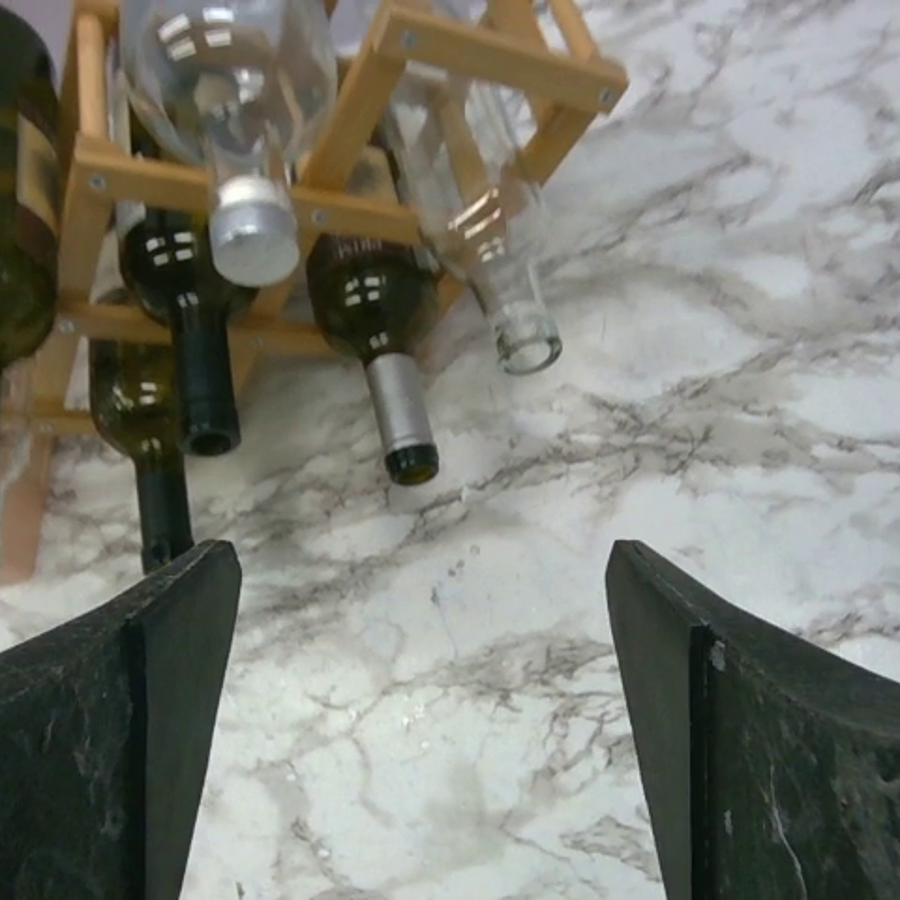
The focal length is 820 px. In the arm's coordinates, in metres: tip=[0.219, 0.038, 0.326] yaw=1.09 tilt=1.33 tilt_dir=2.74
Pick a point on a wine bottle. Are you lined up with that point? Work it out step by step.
Wine bottle: at (370, 280)
Where the gripper would land, going straight down: (627, 739)
Offset right in the picture ~ -0.108 m
Offset up in the picture ~ 0.235 m
Picture right, in the arm's axes = (cos(yaw), sin(yaw)) = (cos(1.09), sin(1.09)) = (0.462, 0.887)
Picture up, in the arm's axes = (-sin(yaw), cos(yaw)) = (-0.887, 0.462)
Move = offset right * picture right + offset up * picture up = -0.108 * (0.462, 0.887) + 0.235 * (-0.887, 0.462) = (-0.258, 0.013) m
Goal = tip + move = (0.219, 0.038) + (-0.258, 0.013) = (-0.039, 0.051) m
Distance to move = sqrt((-0.258)**2 + 0.013**2) = 0.258 m
Lined up (within 0.02 m)? 0.258 >= 0.02, so no
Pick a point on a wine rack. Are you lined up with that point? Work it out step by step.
Wine rack: at (497, 51)
Where the gripper would land, going straight down: (627, 739)
Offset right in the picture ~ -0.007 m
Offset up in the picture ~ 0.262 m
Picture right, in the arm's axes = (cos(yaw), sin(yaw)) = (cos(1.09), sin(1.09)) = (0.462, 0.887)
Picture up, in the arm's axes = (-sin(yaw), cos(yaw)) = (-0.887, 0.462)
Move = offset right * picture right + offset up * picture up = -0.007 * (0.462, 0.887) + 0.262 * (-0.887, 0.462) = (-0.236, 0.115) m
Goal = tip + move = (0.219, 0.038) + (-0.236, 0.115) = (-0.017, 0.153) m
Distance to move = sqrt((-0.236)**2 + 0.115**2) = 0.263 m
Lined up (within 0.02 m)? 0.263 >= 0.02, so no
